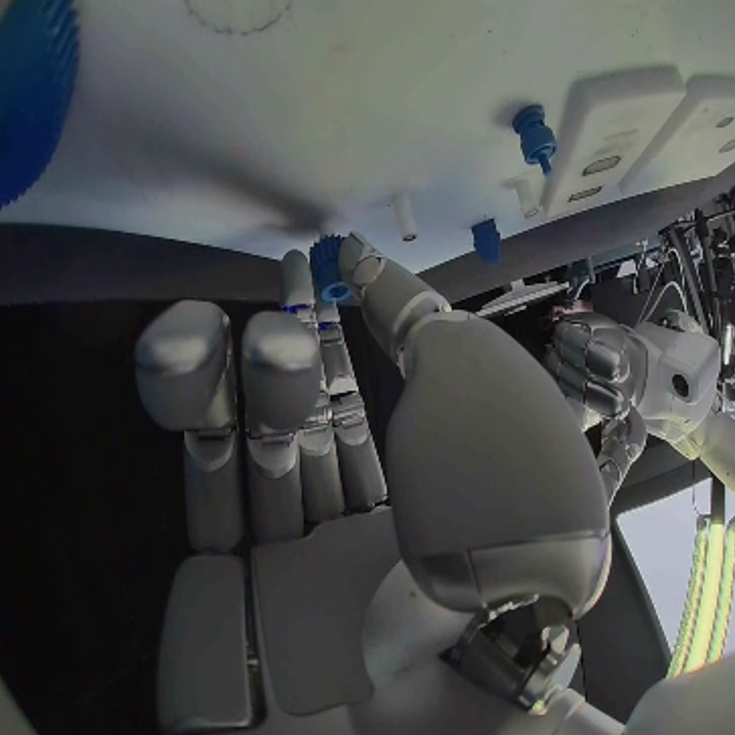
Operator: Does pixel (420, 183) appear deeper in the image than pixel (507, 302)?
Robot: no
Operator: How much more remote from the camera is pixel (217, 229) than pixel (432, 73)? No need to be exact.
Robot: Roughly 2 inches.
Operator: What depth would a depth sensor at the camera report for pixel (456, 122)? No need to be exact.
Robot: 3 inches from the camera.
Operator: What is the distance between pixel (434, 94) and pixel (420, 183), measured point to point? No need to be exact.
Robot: 2 inches
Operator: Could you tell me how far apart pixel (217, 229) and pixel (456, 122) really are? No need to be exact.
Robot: roughly 4 inches
